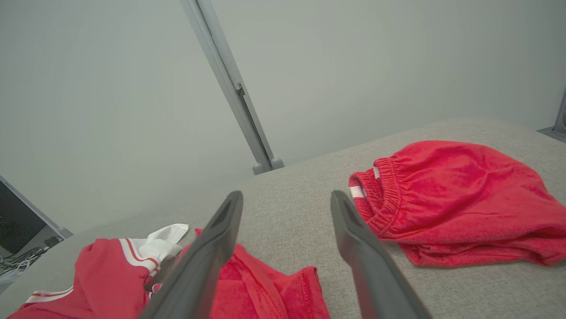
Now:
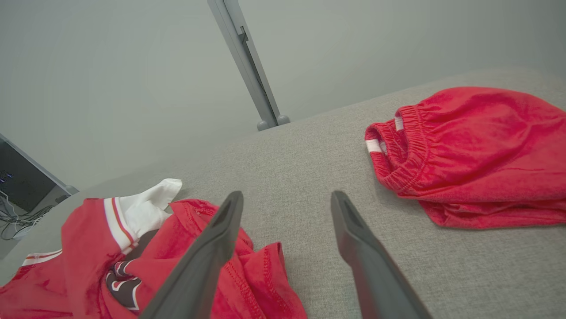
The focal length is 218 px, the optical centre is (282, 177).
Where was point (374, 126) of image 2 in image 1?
[356, 175]
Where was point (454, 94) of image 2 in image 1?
[421, 147]
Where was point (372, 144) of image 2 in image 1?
[356, 190]
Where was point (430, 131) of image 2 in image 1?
[402, 180]
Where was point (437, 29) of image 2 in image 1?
[410, 84]
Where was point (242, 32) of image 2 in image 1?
[239, 88]
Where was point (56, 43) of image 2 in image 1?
[67, 94]
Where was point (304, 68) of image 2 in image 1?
[295, 117]
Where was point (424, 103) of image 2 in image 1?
[397, 155]
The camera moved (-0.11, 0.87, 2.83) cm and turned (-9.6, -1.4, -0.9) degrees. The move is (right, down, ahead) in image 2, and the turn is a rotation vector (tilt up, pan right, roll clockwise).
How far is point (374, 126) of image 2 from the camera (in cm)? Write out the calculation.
In image 1: (356, 175)
Lens distortion: small
Corrected for the turn = (356, 175) rotated by (9.6, 1.4, 0.9) degrees = (364, 139)
Shift in y = 139 - 126 = 13 px
Pixels from centre = 139 - 177 = -38 px
Depth = (focal length · move down - pixels from centre · move ahead) / shift = (218 · 0.87 - (-38) · 2.83) / 13 = (189.66 - (-107.54)) / 13 = 297.2 / 13 = 22.9 cm
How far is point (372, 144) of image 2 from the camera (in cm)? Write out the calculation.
In image 1: (356, 190)
Lens distortion: small
Corrected for the turn = (356, 190) rotated by (9.6, 1.4, 0.9) degrees = (362, 155)
Shift in y = 155 - 144 = 11 px
Pixels from centre = 155 - 177 = -22 px
Depth = (focal length · move down - pixels from centre · move ahead) / shift = (218 · 0.87 - (-22) · 2.83) / 11 = (189.66 - (-62.26)) / 11 = 251.92 / 11 = 22.9 cm
